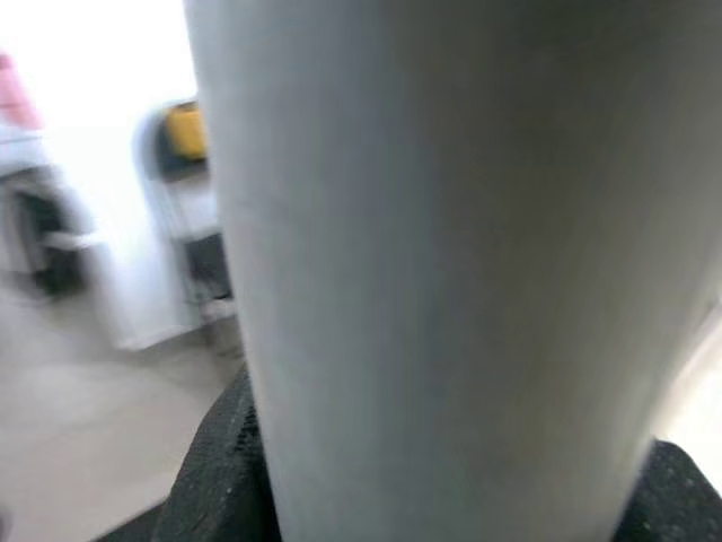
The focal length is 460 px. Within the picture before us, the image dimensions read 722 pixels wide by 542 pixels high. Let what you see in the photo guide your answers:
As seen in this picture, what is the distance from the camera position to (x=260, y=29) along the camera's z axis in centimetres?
4.0

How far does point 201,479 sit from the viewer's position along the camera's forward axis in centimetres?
6.2

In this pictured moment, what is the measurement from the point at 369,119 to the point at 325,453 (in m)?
0.043

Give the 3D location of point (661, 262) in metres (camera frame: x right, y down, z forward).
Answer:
(0.032, -0.001, 0.049)

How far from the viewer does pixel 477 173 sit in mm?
40

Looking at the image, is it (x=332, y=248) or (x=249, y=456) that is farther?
(x=249, y=456)

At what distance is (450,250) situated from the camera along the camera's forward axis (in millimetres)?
43

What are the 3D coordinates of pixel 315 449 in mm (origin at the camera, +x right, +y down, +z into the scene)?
(-6, 24, 61)

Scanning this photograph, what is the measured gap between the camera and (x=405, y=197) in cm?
4.1

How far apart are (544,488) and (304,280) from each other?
4.2 centimetres

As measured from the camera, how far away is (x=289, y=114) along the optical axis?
0.042 m

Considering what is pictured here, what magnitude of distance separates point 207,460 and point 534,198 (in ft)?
0.183

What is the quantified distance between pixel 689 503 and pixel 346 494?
0.046 meters

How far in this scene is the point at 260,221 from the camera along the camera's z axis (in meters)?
0.050

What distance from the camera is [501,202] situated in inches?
1.60

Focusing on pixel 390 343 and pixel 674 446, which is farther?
pixel 674 446

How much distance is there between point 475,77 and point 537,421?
0.040 meters

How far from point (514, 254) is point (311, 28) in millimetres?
27

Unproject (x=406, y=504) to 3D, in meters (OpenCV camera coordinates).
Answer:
(0.006, 0.031, 0.060)

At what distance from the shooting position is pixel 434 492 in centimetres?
5.9

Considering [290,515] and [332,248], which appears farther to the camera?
[290,515]
